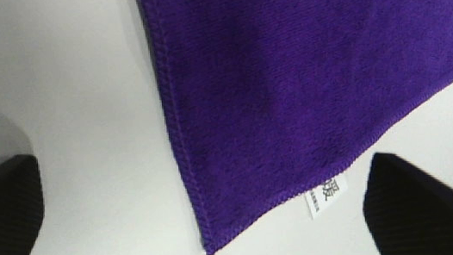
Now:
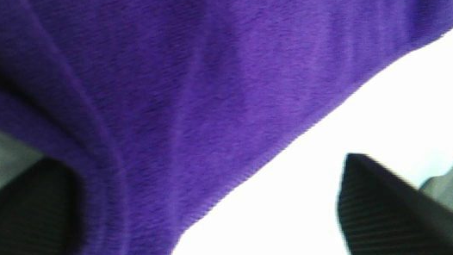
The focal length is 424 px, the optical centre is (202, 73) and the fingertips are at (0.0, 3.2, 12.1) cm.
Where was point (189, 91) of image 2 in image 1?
[367, 35]
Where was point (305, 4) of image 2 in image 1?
out of view
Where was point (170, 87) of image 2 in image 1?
[356, 28]
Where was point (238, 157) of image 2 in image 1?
[395, 97]
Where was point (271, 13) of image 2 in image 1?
out of view
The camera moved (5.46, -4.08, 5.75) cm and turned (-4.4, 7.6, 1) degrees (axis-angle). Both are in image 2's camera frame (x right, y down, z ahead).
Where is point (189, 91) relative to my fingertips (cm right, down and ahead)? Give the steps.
Same point in image 1: (367, 35)
Lens distortion: small
Corrected for the turn = (367, 35) rotated by (4.4, -7.6, -1) degrees = (305, 2)
Shift in x = 305 - 189 = 116 px
Pixels from centre = 305 - 202 = 103 px
Depth = (focal length * move right - pixels from centre * move ahead) / shift = (424 * 5.46 - 103 * 5.75) / 116 = (2315.04 - 592.25) / 116 = 1722.79 / 116 = 14.9 cm
Right of the camera = (x - centre x) * depth / focal length = (189 - 202) * 14.9 / 424 = -0.5 cm
Down from the camera = (y - centre y) * depth / focal length = (91 - 73) * 14.9 / 424 = 0.6 cm
Offset = (right, down, depth) - fingertips = (-0.5, 0.6, 14.9) - (0.0, 3.2, 12.1) = (-0.5, -2.6, 2.8) cm
Between the fingers? no
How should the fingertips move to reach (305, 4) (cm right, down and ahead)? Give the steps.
Same point in image 1: out of view, so can't triangulate
Estimated depth ~ 18.5 cm
Right of the camera = (x - centre x) * depth / focal length = (305 - 202) * 18.5 / 424 = 4.5 cm
Down from the camera = (y - centre y) * depth / focal length = (4 - 73) * 18.5 / 424 = -3.0 cm
Offset = (right, down, depth) - fingertips = (4.5, -3.0, 18.5) - (0.0, 3.2, 12.1) = (4.5, -6.2, 6.4) cm
Between the fingers? no
